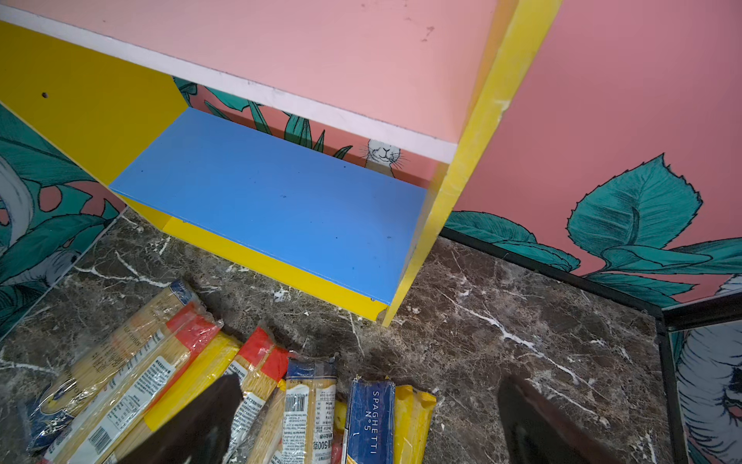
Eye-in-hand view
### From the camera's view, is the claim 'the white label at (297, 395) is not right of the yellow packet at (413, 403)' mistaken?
no

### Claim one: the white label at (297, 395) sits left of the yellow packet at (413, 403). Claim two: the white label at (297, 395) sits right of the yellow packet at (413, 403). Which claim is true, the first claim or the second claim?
the first claim

